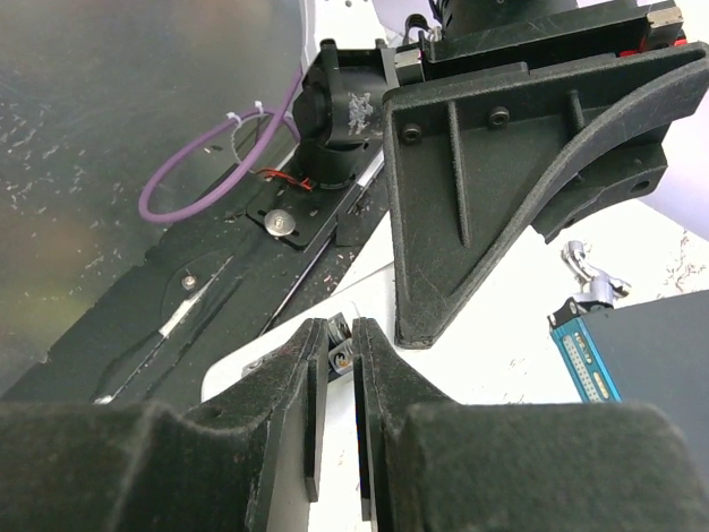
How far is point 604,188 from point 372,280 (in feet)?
0.31

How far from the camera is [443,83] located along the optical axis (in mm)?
149

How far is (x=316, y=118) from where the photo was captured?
0.36 metres

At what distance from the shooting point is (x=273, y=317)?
15.54 inches

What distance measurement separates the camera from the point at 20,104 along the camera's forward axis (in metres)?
0.43

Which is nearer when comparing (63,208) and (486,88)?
(486,88)

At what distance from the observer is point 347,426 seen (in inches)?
14.19

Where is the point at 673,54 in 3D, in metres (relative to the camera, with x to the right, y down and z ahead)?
(0.093, -0.062, 0.129)

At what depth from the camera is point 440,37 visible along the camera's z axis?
0.614 feet

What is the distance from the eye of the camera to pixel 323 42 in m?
0.35

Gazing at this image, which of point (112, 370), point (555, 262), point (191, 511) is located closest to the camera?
point (191, 511)

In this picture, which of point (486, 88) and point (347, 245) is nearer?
point (486, 88)

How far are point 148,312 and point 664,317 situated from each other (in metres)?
0.49

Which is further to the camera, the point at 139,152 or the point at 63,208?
the point at 139,152

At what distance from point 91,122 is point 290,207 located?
0.702 feet

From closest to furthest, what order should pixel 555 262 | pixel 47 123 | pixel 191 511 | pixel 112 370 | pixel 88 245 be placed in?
pixel 191 511 → pixel 112 370 → pixel 88 245 → pixel 47 123 → pixel 555 262

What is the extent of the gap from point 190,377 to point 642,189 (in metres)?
0.33

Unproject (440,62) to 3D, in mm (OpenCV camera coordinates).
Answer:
(29, -69, 151)

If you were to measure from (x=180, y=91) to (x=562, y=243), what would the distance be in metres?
0.46

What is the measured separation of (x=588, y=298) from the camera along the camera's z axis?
0.46 m

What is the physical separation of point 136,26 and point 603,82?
0.55 m

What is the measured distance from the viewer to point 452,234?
0.15 m

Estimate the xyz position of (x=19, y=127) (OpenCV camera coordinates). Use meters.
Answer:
(-0.314, -0.130, 0.417)
